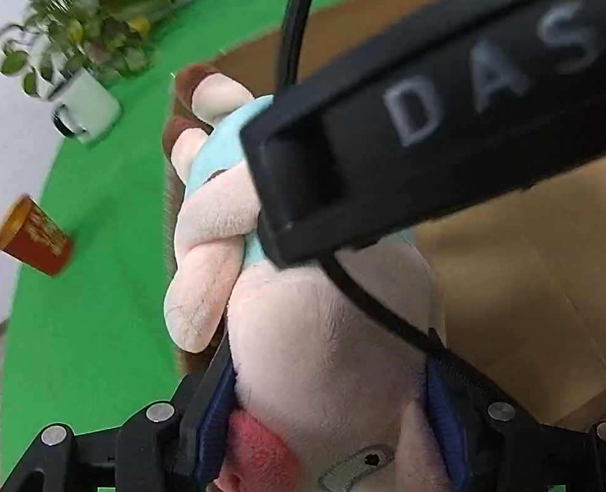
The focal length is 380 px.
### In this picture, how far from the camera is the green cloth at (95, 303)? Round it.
13 inches

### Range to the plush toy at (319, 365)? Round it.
3 inches

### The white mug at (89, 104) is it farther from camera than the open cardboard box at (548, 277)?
yes

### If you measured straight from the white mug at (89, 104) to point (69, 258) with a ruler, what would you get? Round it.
10 inches

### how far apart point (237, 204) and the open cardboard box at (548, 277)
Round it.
7 inches

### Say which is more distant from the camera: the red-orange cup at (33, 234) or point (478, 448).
the red-orange cup at (33, 234)

